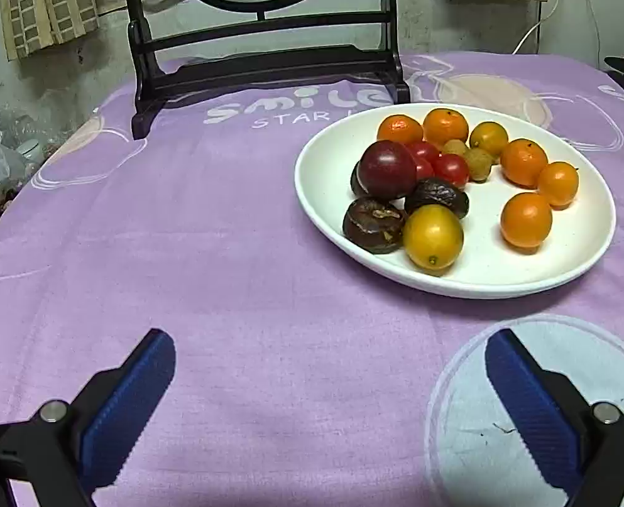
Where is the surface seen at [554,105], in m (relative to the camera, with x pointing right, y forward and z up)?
(0.320, 0.409, 0.190)

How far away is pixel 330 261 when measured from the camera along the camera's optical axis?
0.847 ft

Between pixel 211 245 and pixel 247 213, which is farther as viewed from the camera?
pixel 247 213

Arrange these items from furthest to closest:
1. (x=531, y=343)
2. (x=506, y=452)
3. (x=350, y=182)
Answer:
(x=350, y=182)
(x=531, y=343)
(x=506, y=452)

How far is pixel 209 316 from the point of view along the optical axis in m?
0.230

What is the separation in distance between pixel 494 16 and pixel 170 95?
101.2cm

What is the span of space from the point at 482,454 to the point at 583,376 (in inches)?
3.13

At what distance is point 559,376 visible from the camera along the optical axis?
0.261ft

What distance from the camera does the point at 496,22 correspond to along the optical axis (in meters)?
0.937

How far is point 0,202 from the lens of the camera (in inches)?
33.47

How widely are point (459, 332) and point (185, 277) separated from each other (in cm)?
18.0

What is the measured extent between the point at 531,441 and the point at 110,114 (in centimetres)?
58.9

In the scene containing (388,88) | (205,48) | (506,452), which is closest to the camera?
(506,452)

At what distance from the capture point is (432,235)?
8.53 inches

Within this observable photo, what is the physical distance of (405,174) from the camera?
0.239 meters

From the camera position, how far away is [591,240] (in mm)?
218

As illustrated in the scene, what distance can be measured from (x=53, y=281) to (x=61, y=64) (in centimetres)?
112.2

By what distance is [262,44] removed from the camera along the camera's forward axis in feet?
3.183

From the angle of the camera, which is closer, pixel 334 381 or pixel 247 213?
pixel 334 381

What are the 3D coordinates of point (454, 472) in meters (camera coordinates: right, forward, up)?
(0.065, 0.152, -0.105)

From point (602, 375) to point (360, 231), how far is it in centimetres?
17.9

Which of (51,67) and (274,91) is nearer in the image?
(274,91)

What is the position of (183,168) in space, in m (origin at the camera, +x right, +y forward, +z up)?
(-0.127, 0.357, 0.081)
